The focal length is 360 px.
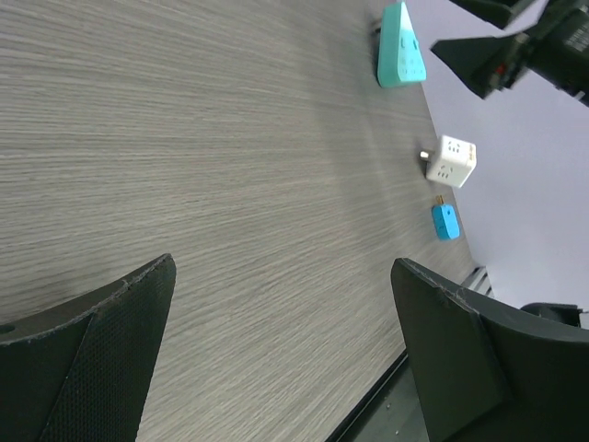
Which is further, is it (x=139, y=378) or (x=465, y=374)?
(x=139, y=378)

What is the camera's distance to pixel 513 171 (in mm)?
672

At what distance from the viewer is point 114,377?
0.097 m

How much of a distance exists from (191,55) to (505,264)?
0.705 m

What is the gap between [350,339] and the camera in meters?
0.324

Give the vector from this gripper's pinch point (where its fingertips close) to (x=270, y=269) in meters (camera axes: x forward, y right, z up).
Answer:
(0.118, -0.015, -0.016)

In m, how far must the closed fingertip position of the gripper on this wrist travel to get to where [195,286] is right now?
0.090

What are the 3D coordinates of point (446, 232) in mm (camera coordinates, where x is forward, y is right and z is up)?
(558, 234, -15)

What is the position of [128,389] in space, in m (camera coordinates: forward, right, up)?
(0.105, -0.049, -0.049)

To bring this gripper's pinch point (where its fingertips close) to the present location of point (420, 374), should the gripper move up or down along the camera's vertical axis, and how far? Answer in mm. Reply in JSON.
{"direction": "down", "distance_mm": 33}

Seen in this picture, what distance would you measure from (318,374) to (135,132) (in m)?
0.217

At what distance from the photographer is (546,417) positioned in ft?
0.218

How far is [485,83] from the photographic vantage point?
0.384 meters

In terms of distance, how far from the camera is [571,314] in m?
0.410

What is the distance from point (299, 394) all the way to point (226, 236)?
0.126 meters

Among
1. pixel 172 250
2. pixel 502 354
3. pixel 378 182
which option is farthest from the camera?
pixel 378 182

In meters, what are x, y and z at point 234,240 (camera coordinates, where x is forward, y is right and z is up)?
(0.247, -0.042, -0.012)

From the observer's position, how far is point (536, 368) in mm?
66

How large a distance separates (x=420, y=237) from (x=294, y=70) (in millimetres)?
288

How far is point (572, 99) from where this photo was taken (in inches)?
23.66

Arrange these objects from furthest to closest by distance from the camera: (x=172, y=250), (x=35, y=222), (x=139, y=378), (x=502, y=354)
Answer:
(x=172, y=250) → (x=35, y=222) → (x=139, y=378) → (x=502, y=354)

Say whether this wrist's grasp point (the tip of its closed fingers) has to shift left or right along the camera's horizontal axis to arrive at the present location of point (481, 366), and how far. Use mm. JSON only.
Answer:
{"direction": "right", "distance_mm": 47}

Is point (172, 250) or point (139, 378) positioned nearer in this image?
point (139, 378)

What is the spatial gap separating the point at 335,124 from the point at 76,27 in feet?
0.844

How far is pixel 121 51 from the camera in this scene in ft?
0.703

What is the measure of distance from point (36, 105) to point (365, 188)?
0.317 m
